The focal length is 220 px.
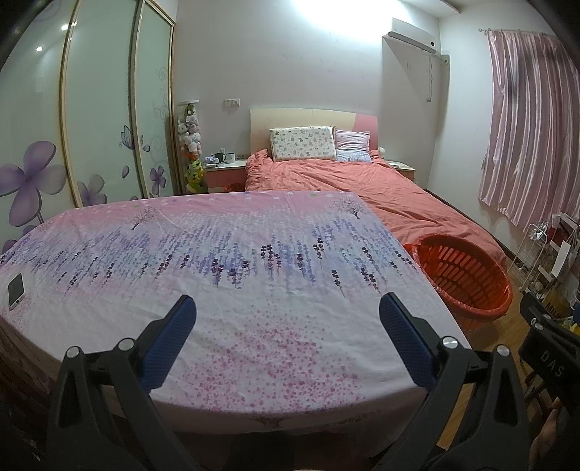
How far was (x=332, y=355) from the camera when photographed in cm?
21.6

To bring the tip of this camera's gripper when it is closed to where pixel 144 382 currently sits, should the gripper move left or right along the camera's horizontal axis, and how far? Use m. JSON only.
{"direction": "left", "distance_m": 0.051}

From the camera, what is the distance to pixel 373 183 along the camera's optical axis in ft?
5.187

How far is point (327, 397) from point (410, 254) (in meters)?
0.329

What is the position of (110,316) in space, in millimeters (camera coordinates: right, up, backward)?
(-255, -114, -229)

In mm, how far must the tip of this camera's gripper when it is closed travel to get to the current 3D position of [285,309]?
156

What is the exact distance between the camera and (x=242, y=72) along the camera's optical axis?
70.85 inches

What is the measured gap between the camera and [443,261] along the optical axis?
0.478 m

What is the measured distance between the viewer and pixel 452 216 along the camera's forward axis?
3.700 ft

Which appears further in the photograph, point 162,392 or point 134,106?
point 134,106

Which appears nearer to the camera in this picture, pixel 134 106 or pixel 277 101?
pixel 134 106

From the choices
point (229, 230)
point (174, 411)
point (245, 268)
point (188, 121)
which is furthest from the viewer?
point (188, 121)

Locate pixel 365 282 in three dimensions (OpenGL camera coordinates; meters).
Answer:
(0.115, -0.069, -0.317)

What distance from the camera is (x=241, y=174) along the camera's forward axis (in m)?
2.020

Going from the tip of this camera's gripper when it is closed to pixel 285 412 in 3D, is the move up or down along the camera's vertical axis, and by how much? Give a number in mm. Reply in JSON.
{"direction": "down", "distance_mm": 128}

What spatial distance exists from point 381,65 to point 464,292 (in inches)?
104.60

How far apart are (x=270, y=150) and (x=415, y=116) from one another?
1924 mm

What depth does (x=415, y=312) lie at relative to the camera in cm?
26.0

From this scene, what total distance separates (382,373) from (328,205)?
0.434 metres

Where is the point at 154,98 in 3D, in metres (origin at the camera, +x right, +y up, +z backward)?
(-1.192, 1.237, -1.435)

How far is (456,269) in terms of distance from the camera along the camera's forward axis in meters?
0.461

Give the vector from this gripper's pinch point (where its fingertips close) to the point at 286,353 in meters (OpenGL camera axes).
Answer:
(-0.002, -0.091, -0.088)

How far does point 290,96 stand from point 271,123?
1.223 feet

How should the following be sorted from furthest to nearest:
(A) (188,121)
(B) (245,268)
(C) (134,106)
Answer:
1. (A) (188,121)
2. (C) (134,106)
3. (B) (245,268)

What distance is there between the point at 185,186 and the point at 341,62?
220.7 centimetres

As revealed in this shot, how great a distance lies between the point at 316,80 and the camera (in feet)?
6.363

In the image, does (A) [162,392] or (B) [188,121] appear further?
(B) [188,121]
